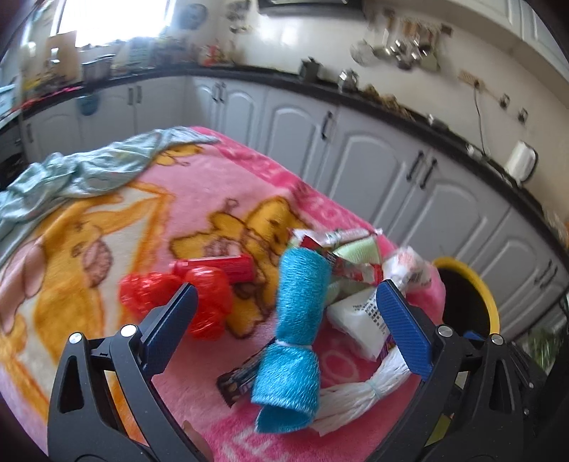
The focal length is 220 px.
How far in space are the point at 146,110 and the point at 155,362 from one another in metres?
1.674

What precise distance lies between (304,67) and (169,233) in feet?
4.403

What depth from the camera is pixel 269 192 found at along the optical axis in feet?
1.296

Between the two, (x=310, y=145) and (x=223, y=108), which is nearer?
(x=310, y=145)

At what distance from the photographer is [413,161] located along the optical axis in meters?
0.682

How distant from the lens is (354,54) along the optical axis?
100.7cm

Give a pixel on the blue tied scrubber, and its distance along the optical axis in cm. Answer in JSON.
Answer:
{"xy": [299, 320], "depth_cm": 15.9}

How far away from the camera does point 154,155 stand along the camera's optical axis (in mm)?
424

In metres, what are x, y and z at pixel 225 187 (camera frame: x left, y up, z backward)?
(0.106, 0.070, -0.383)

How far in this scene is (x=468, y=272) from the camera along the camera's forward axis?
420 mm

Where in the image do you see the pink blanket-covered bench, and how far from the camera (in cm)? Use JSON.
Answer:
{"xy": [199, 359], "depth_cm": 16.6}

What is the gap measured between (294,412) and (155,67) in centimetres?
217.5

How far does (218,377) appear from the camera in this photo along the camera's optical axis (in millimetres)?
147

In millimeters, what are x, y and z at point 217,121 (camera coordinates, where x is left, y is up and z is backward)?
(430, 675, -1253)

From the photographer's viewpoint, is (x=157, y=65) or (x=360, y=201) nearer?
(x=360, y=201)

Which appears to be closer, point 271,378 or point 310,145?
point 271,378

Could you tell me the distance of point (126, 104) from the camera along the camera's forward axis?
0.999m

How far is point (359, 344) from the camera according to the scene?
0.571 feet

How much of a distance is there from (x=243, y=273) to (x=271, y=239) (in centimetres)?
7.8
